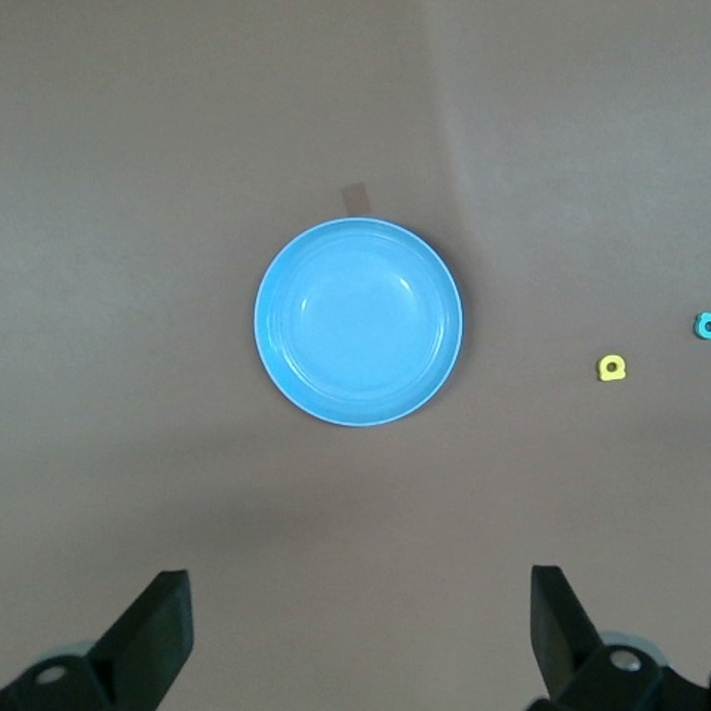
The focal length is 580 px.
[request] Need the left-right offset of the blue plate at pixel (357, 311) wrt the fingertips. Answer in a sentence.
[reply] Measured left/right from the fingertips, the blue plate at pixel (357, 311) sits 3.2cm left.
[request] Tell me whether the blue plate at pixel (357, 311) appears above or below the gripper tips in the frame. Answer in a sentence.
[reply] In the frame, the blue plate at pixel (357, 311) is above the gripper tips.
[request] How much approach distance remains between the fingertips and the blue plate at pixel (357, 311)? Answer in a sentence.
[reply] Looking down the gripper's axis, the fingertips are behind the blue plate at pixel (357, 311) by 40.5cm.
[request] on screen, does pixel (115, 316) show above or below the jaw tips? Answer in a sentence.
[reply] In the photo, pixel (115, 316) is above the jaw tips.
